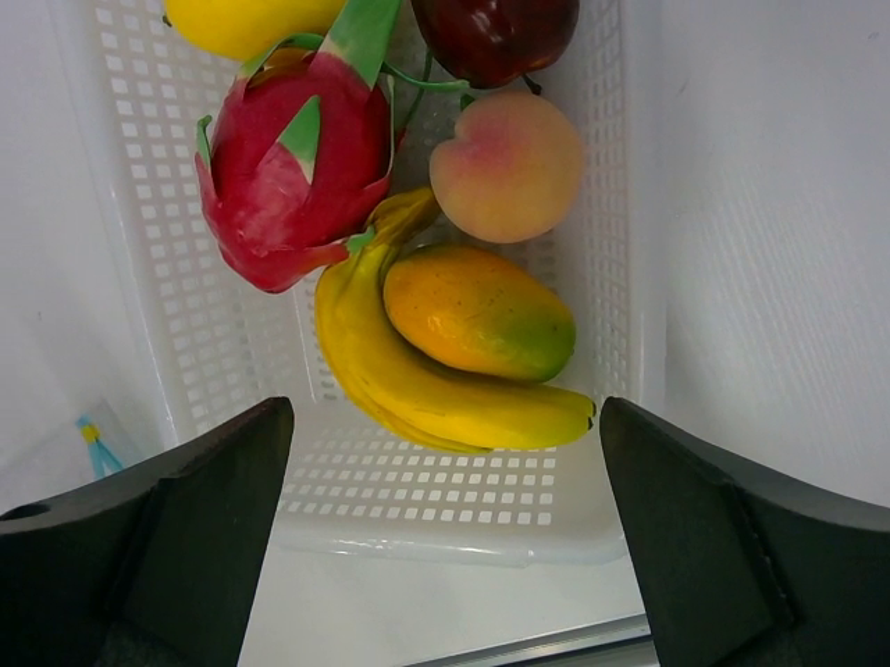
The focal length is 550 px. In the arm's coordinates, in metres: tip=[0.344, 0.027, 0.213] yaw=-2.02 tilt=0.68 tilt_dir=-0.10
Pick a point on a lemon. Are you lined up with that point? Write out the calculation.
Lemon: pixel (232, 28)
Going straight down, the gripper lands at: (519, 314)
Gap right in the image ≈ -0.144 m
Gap up in the image ≈ 0.143 m
Image right, in the arm's axes = (cos(yaw), sin(yaw)) = (cos(-2.02), sin(-2.02)) = (-0.434, -0.901)
Image up, in the arm's axes = (-sin(yaw), cos(yaw)) = (0.901, -0.434)
Move = gap right × image right + gap up × image up = -0.144 × (-0.434, -0.901) + 0.143 × (0.901, -0.434) = (0.191, 0.068) m
Goal = tip + move = (0.344, 0.027) + (0.191, 0.068) = (0.535, 0.095) m
Distance to move = √(0.191² + 0.068²) = 0.203 m
Lined up (within 0.02 m)? 0.203 ≥ 0.02, so no
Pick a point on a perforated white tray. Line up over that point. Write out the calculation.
Perforated white tray: pixel (227, 346)
Going straight down, the gripper lands at: (519, 314)
Gap right in the image ≈ -0.178 m
Gap up in the image ≈ -0.028 m
Image right, in the arm's axes = (cos(yaw), sin(yaw)) = (cos(-2.02), sin(-2.02)) = (-0.434, -0.901)
Image up, in the arm's axes = (-sin(yaw), cos(yaw)) = (0.901, -0.434)
Move = gap right × image right + gap up × image up = -0.178 × (-0.434, -0.901) + (-0.028) × (0.901, -0.434) = (0.052, 0.173) m
Goal = tip + move = (0.344, 0.027) + (0.052, 0.173) = (0.396, 0.200) m
Distance to move = √(0.052² + 0.173²) = 0.181 m
Lined up to begin with (within 0.02 m)? 0.181 ≥ 0.02, so no
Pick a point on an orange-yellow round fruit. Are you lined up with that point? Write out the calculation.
Orange-yellow round fruit: pixel (462, 302)
Going straight down, the gripper lands at: (519, 314)
Gap right in the image ≈ -0.029 m
Gap up in the image ≈ 0.006 m
Image right, in the arm's axes = (cos(yaw), sin(yaw)) = (cos(-2.02), sin(-2.02)) = (-0.434, -0.901)
Image up, in the arm's axes = (-sin(yaw), cos(yaw)) = (0.901, -0.434)
Move = gap right × image right + gap up × image up = -0.029 × (-0.434, -0.901) + 0.006 × (0.901, -0.434) = (0.018, 0.024) m
Goal = tip + move = (0.344, 0.027) + (0.018, 0.024) = (0.362, 0.051) m
Distance to move = √(0.018² + 0.024²) = 0.030 m
Lined up (within 0.02 m)? 0.030 ≥ 0.02, so no
